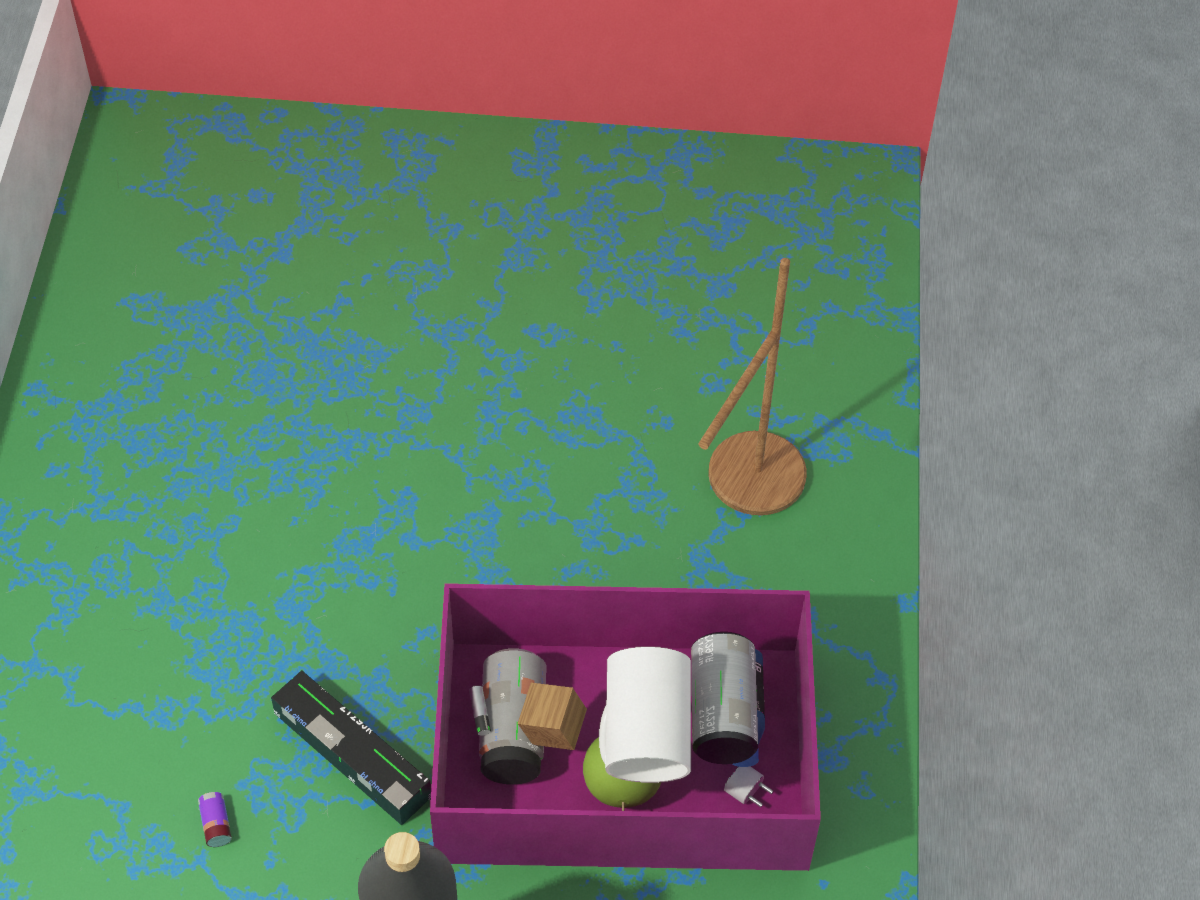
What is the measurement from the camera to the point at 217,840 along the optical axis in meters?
2.220

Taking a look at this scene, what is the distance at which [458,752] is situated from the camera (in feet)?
7.528

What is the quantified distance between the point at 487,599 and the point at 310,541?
10.32 inches

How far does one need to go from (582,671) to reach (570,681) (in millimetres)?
18

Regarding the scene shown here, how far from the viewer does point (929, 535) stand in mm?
3328

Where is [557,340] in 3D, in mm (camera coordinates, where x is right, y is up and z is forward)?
(-51, 131, 2612)

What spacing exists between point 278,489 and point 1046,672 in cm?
127.2

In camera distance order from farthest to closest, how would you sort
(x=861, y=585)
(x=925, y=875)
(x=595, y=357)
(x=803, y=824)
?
(x=925, y=875), (x=595, y=357), (x=861, y=585), (x=803, y=824)

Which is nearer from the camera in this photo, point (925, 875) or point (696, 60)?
point (696, 60)

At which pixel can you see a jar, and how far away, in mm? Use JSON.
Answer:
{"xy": [504, 712], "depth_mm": 2248}

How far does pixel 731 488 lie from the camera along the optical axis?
8.128 ft

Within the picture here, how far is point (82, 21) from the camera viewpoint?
274.5cm

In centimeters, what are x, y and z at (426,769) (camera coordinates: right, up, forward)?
(-18.1, -33.4, 228.6)

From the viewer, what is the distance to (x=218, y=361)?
8.486 feet

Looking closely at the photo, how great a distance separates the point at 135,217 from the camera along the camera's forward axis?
2.712 metres

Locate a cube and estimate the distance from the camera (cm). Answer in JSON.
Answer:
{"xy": [552, 716], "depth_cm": 219.3}

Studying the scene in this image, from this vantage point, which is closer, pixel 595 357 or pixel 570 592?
pixel 570 592

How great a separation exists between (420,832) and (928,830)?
103.7cm

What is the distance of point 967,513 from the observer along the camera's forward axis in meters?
3.352
